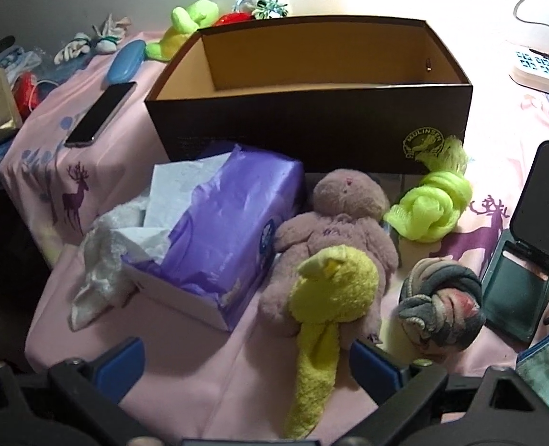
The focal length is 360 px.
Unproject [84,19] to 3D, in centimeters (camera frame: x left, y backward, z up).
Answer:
(52.6, -79.6, 60.3)

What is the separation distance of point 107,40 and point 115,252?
0.751 meters

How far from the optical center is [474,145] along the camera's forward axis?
1.251 feet

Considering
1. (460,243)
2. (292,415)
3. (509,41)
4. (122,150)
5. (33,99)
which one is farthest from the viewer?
(33,99)

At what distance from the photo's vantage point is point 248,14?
2.129ft

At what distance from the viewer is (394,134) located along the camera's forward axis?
1.051 ft

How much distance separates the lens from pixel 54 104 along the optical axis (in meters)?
0.661

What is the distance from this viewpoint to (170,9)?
75.0 cm

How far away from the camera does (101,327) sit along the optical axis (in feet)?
0.958

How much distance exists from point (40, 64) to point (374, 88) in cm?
93.3

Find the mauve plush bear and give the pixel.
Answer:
(336, 239)

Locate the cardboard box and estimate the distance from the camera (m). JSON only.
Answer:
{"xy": [308, 96], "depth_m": 0.294}

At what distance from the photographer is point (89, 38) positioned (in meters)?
0.813

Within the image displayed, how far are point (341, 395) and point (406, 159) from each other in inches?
9.34

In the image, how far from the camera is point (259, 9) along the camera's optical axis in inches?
24.43

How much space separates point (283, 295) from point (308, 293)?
1.51 inches

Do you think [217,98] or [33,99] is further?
[33,99]

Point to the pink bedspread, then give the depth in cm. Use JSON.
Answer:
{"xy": [193, 388], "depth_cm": 24.5}

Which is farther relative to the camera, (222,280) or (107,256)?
(107,256)

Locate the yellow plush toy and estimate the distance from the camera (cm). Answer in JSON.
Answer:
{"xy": [329, 302], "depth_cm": 21.2}

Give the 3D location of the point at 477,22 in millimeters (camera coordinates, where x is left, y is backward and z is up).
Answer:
(-434, -577, 435)
